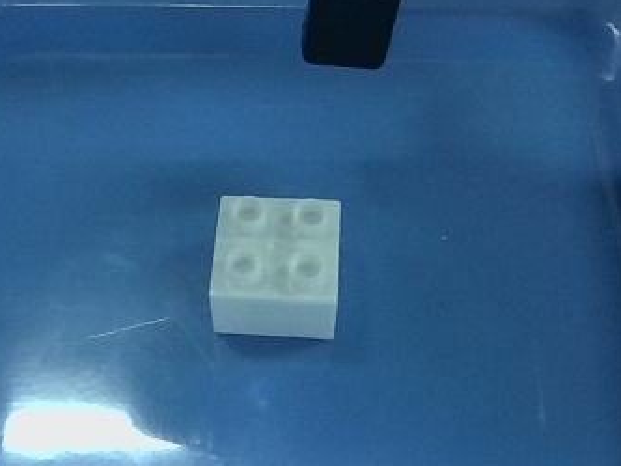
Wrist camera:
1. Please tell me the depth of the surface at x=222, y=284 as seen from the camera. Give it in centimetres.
21.6 centimetres, roughly.
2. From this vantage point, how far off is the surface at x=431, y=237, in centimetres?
25.2 centimetres from the camera.
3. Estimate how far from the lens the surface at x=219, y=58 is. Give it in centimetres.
It's 29.2 centimetres away.
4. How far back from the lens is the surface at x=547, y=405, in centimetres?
Close to 22.2 centimetres.
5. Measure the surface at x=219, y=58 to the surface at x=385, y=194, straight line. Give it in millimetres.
Somewhere around 76 millimetres.
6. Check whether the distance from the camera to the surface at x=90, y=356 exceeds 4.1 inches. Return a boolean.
True
